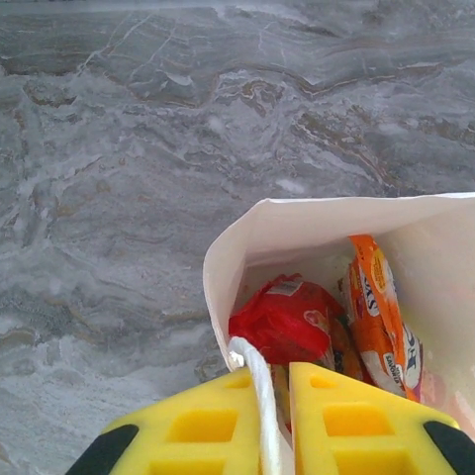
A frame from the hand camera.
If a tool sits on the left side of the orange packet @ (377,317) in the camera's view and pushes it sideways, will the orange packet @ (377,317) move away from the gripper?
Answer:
yes
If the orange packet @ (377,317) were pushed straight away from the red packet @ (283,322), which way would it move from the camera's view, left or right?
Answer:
right
